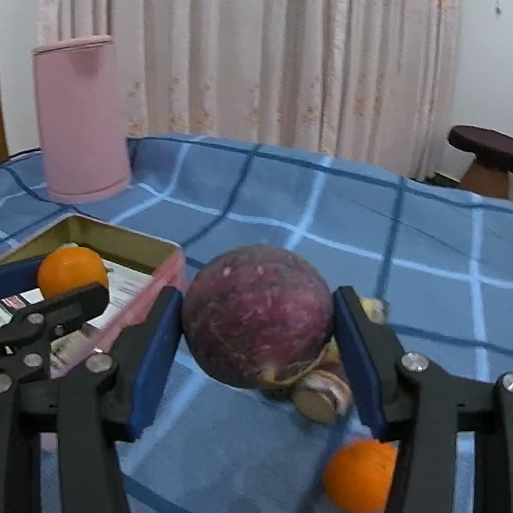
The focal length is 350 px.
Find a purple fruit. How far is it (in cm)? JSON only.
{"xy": [258, 311], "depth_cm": 9.4}
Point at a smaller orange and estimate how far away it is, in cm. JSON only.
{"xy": [68, 268], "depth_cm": 15.8}
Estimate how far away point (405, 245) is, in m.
0.375
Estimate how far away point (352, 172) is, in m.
0.443
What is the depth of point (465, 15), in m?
1.914
